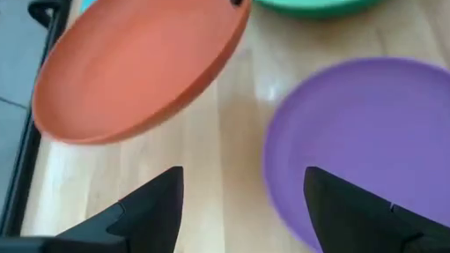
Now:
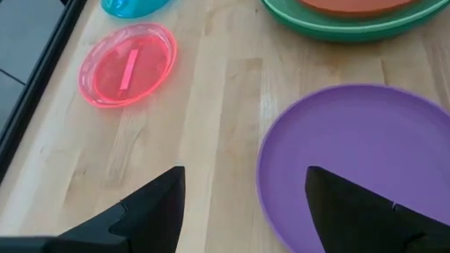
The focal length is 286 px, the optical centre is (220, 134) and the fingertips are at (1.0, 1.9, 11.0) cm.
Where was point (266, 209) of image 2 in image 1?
[279, 209]
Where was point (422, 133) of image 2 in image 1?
[430, 101]
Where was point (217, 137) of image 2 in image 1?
[218, 137]
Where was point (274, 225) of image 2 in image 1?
[290, 225]
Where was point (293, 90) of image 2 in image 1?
[289, 76]
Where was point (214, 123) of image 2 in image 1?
[213, 125]
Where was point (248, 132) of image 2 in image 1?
[249, 128]
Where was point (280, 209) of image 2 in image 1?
[294, 206]
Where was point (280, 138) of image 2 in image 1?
[283, 130]
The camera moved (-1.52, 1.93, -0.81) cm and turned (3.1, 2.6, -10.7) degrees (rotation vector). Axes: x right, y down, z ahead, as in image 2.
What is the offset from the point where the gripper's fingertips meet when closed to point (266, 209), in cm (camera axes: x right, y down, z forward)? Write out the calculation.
Match in image 1: (279, 209)
Lens distortion: small
Without the rotation = (279, 209) rotated by (-3.1, -2.6, 10.7) degrees = (250, 234)
Shift in y = 234 - 209 = 25 px
Pixels from centre = 234 - 134 = 100 px
Depth = (focal length · move down - pixels from centre · move ahead) / shift = (286 · 1.93 - 100 · (-0.81)) / 25 = (551.98 - (-81)) / 25 = 632.98 / 25 = 25.3 cm
Right of the camera = (x - centre x) · depth / focal length = (266 - 220) · 25.3 / 286 = 4.1 cm
Down from the camera = (y - centre y) · depth / focal length = (209 - 134) · 25.3 / 286 = 6.6 cm
Offset = (right, down, depth) - fingertips = (4.1, 6.6, 25.3) - (1.0, 1.9, 11.0) = (3.1, 4.7, 14.3) cm
Between the fingers? no
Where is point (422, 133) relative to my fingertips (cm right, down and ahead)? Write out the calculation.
Match in image 1: (430, 101)
Lens distortion: small
Without the rotation = (430, 101) rotated by (-3.1, -2.6, 10.7) degrees = (411, 154)
Shift in y = 154 - 133 = 21 px
Pixels from centre = 154 - 134 = 20 px
Depth = (focal length · move down - pixels from centre · move ahead) / shift = (286 · 1.93 - 20 · (-0.81)) / 21 = (551.98 - (-16.2)) / 21 = 568.18 / 21 = 27.1 cm
Right of the camera ≈ 19.4 cm
Down from the camera ≈ -0.1 cm
Offset = (right, down, depth) - fingertips = (19.4, -0.1, 27.1) - (1.0, 1.9, 11.0) = (18.4, -2.0, 16.1) cm
Between the fingers? no
